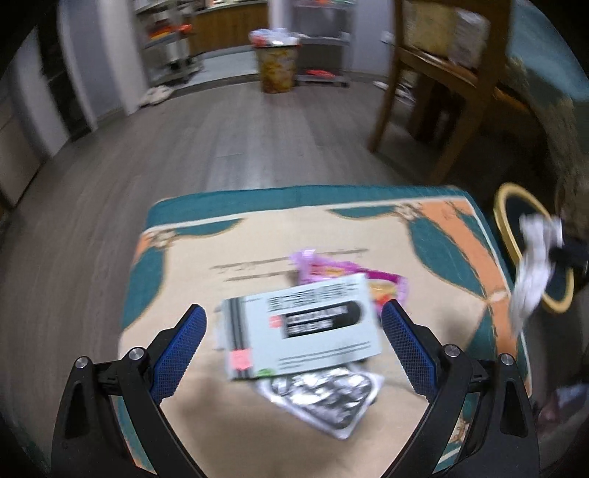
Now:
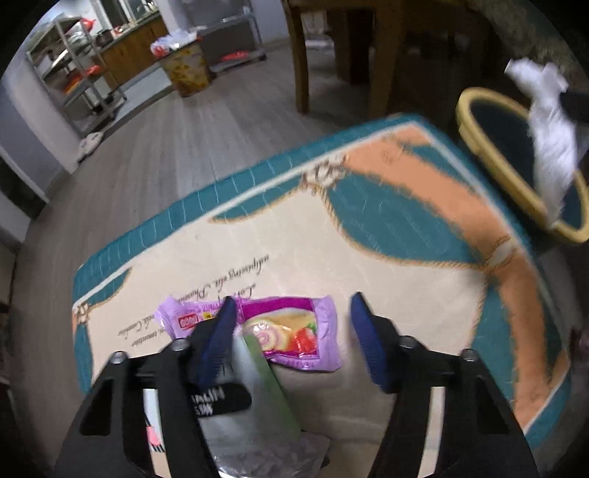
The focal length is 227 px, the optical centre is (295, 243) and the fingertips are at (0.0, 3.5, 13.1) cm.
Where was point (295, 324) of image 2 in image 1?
[384, 289]
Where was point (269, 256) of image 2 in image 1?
[367, 249]
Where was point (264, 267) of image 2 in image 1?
[363, 255]
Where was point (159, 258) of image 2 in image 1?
[278, 221]
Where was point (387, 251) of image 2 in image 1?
[435, 270]
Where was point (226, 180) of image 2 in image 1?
[340, 187]
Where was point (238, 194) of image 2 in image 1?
[352, 201]
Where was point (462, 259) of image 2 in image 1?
[475, 290]
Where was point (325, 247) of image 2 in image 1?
[402, 255]
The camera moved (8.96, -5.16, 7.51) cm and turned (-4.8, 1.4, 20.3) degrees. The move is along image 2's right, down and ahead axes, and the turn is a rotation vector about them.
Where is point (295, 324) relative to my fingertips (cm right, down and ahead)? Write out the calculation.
In image 1: (384, 289)
Lens distortion: too large to triangulate
Depth ≈ 13.1 cm
Right of the camera ≈ 0.0 cm
Down from the camera ≈ 4.9 cm
Offset = (right, down, depth) - fingertips = (0.0, 4.9, 13.1) - (0.0, 3.5, 13.1) = (0.0, 1.4, 0.0) cm
If I closed now, would that point be between the fingertips? maybe
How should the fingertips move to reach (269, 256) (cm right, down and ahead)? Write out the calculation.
In image 1: (367, 249)
Lens distortion: small
With the camera's turn undone = (367, 249) rotated by (4.8, -1.4, -20.3) degrees = (356, 206)
Disparity in x = 356 - 269 = 87 px
Pixels from centre = 356 - 295 = 61 px
Depth = (focal length × move right - pixels from centre × move ahead) / disparity = (227 × 8.96 - 61 × 7.51) / 87 = (2033.92 - 458.11) / 87 = 1575.81 / 87 = 18.1 cm
Right of the camera = (x - centre x) × depth / focal length = (269 - 295) × 18.1 / 227 = -2.1 cm
Down from the camera = (y - centre y) × depth / focal length = (256 - 243) × 18.1 / 227 = 1.0 cm
Offset = (right, down, depth) - fingertips = (-2.1, 1.0, 18.1) - (0.0, 3.5, 13.1) = (-2.1, -2.5, 5.0) cm
If I closed now, would that point be between the fingertips? no
